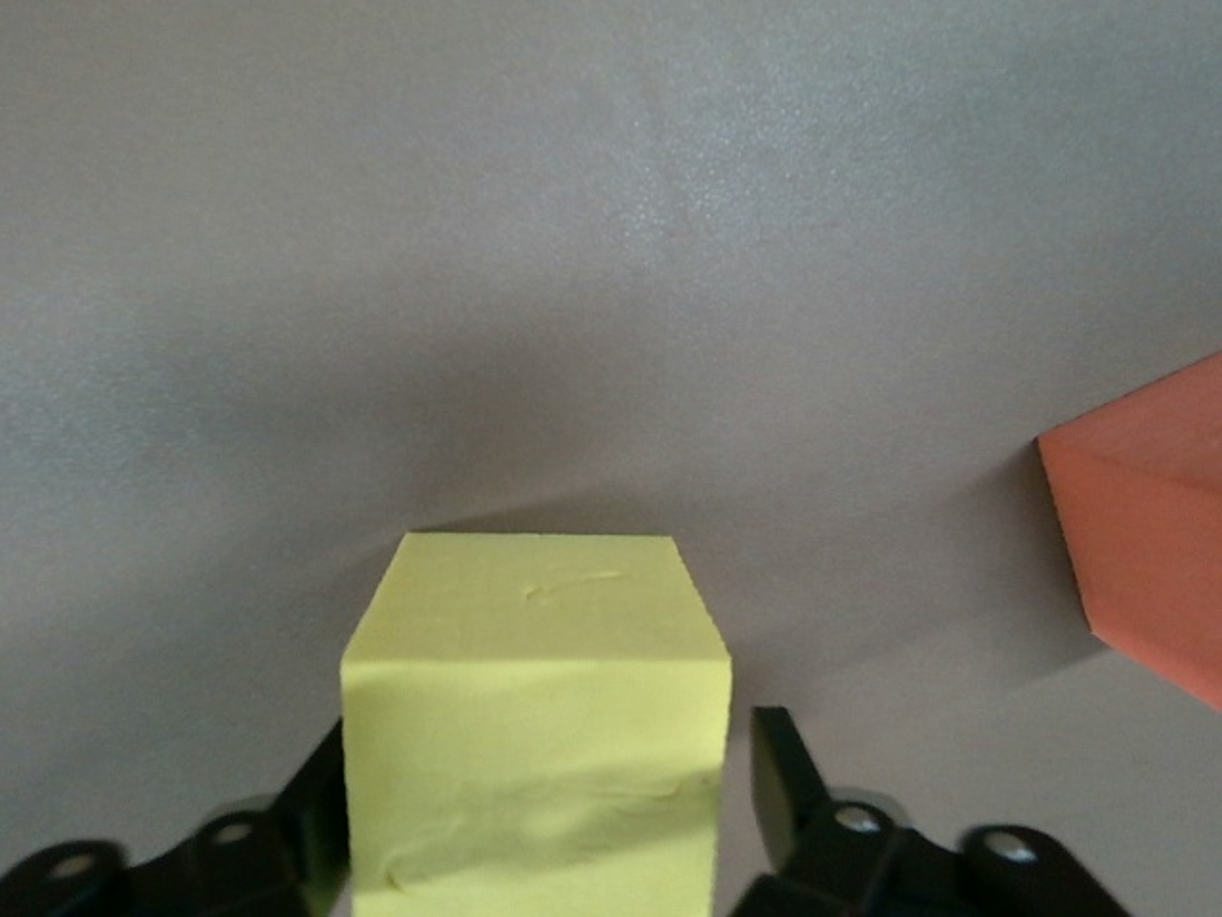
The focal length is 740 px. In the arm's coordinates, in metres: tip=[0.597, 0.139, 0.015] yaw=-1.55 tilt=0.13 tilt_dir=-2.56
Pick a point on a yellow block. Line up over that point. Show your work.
Yellow block: at (537, 679)
Where the gripper would land: (567, 730)
Offset right in the picture ≈ -0.004 m
Offset up in the picture ≈ 0.037 m
Picture right, in the arm's axes = (cos(yaw), sin(yaw)) = (cos(-1.55), sin(-1.55)) = (0.021, -1.000)
Picture up, in the arm's axes = (-sin(yaw), cos(yaw)) = (1.000, 0.021)
Move = offset right × picture right + offset up × picture up = -0.004 × (0.021, -1.000) + 0.037 × (1.000, 0.021) = (0.037, 0.005) m
New position = tip + move = (0.597, 0.139) + (0.037, 0.005) = (0.634, 0.144) m
Distance to move = √(0.037² + 0.005²) = 0.037 m
Already lined up (within 0.02 m)? 0.037 ≥ 0.02, so no
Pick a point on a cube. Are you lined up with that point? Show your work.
Cube: at (1135, 467)
Where the gripper would land: (567, 730)
Offset right in the picture ≈ 0.122 m
Offset up in the picture ≈ 0.057 m
Picture right, in the arm's axes = (cos(yaw), sin(yaw)) = (cos(-1.55), sin(-1.55)) = (0.021, -1.000)
Picture up, in the arm's axes = (-sin(yaw), cos(yaw)) = (1.000, 0.021)
Move = offset right × picture right + offset up × picture up = 0.122 × (0.021, -1.000) + 0.057 × (1.000, 0.021) = (0.060, -0.121) m
New position = tip + move = (0.597, 0.139) + (0.060, -0.121) = (0.657, 0.018) m
Distance to move = √(0.060² + (-0.121)²) = 0.135 m
Lined up (within 0.02 m)? 0.135 ≥ 0.02, so no
